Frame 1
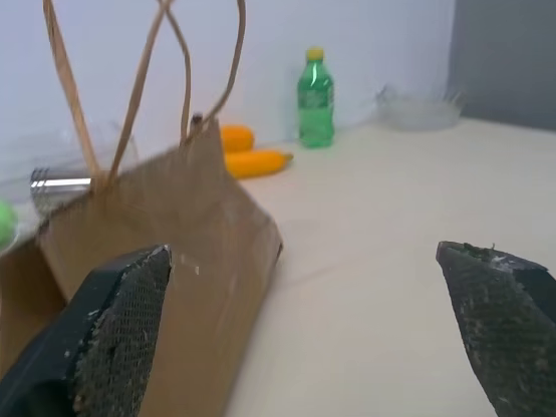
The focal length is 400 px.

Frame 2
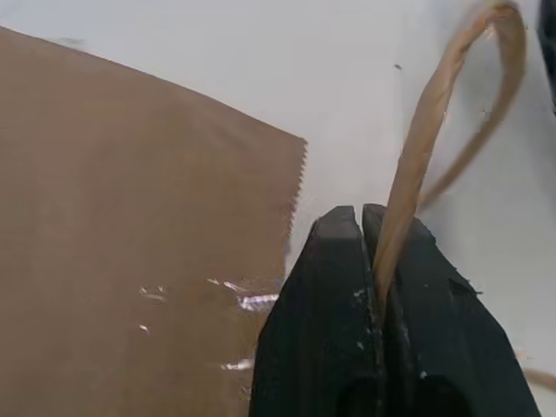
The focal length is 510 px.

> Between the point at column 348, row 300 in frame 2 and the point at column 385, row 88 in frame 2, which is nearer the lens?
point at column 348, row 300 in frame 2
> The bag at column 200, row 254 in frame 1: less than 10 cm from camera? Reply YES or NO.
NO.
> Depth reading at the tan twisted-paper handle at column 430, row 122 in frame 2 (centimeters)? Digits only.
7.5
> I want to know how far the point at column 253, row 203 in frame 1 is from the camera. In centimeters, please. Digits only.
32.2
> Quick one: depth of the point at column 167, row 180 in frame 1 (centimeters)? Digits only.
21.8
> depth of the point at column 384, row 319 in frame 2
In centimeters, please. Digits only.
6.8
